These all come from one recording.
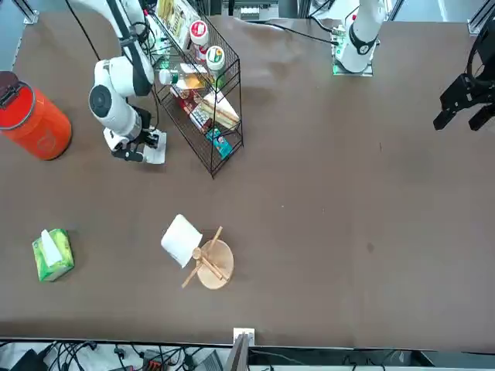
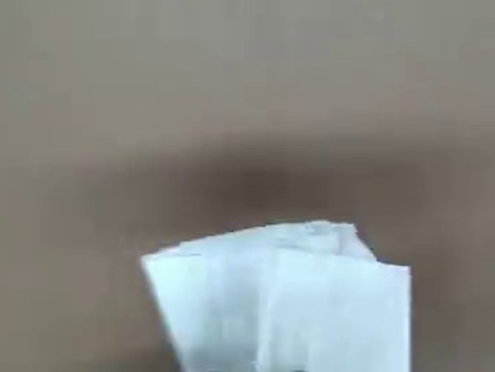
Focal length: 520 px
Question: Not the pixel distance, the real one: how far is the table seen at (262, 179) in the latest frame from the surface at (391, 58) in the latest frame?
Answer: roughly 0.059 m

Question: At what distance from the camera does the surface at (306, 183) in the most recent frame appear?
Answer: Maybe 0.182 m.

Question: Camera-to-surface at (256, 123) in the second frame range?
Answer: About 0.180 m.

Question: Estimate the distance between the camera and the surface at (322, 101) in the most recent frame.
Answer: That's 0.176 m.

